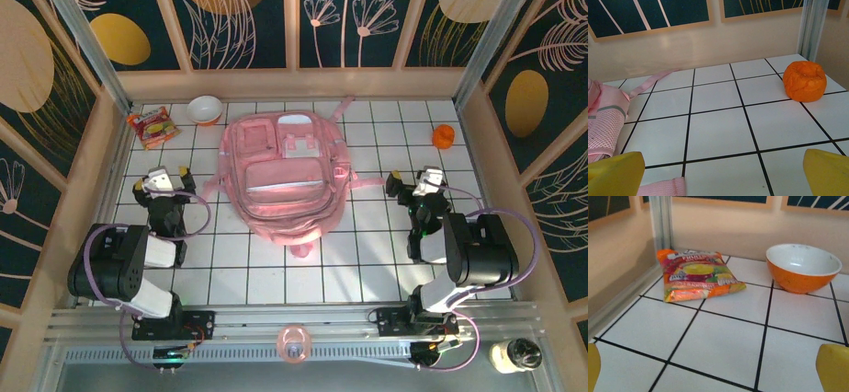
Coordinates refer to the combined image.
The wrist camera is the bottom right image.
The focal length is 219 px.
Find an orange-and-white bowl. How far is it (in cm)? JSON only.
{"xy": [802, 268], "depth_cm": 38.8}
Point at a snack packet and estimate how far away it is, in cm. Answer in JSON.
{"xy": [697, 275], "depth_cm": 35.7}
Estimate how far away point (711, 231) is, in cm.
51.5
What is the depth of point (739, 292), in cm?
36.8
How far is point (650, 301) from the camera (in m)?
0.35
